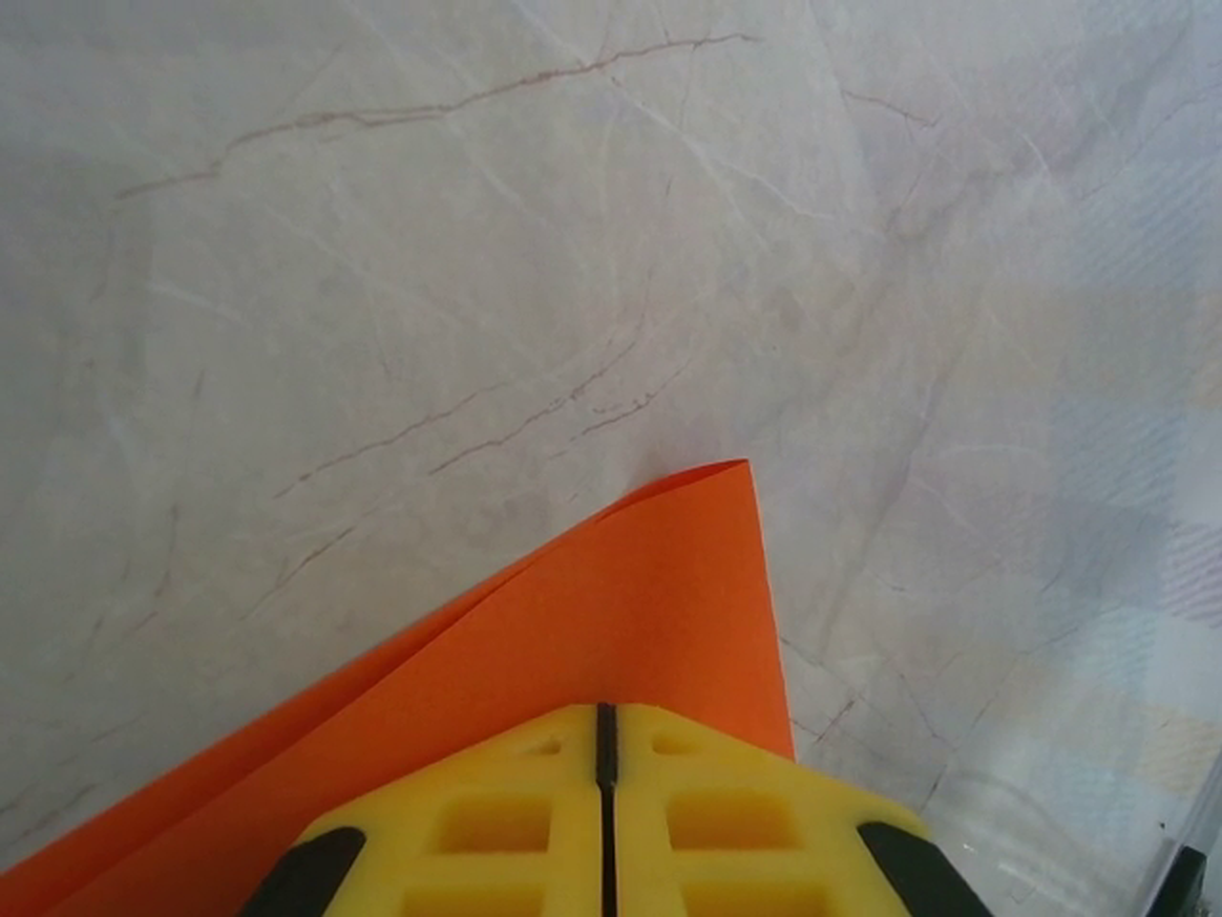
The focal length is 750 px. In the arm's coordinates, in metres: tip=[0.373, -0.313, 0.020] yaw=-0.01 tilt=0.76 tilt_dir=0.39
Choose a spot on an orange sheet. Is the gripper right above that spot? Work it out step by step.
Orange sheet: pixel (642, 606)
Where the gripper would land: (595, 738)
Offset right in the image ≈ 0.006 m
Offset up in the image ≈ 0.017 m
Image right, in the arm's axes = (cos(yaw), sin(yaw)) = (cos(-0.01), sin(-0.01)) = (1.000, -0.010)
Image up, in the arm's axes = (-sin(yaw), cos(yaw)) = (0.010, 1.000)
Move = offset right × image right + offset up × image up = 0.006 × (1.000, -0.010) + 0.017 × (0.010, 1.000) = (0.006, 0.017) m
Target = tip + move = (0.373, -0.313) + (0.006, 0.017) = (0.379, -0.296) m
Length of the move = √(0.006² + 0.017²) = 0.018 m
Lined up (within 0.02 m)? 0.018 < 0.02, so yes
